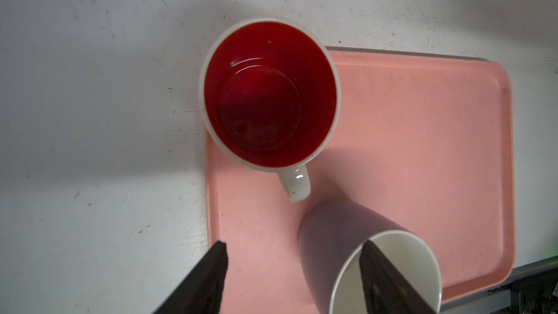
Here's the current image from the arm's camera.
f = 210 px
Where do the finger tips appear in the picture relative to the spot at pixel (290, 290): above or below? above
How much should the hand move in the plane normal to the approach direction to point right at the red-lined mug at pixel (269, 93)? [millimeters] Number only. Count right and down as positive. -21, -32
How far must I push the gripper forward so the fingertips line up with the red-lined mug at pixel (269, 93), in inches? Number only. 5.0
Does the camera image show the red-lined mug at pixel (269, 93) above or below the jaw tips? above
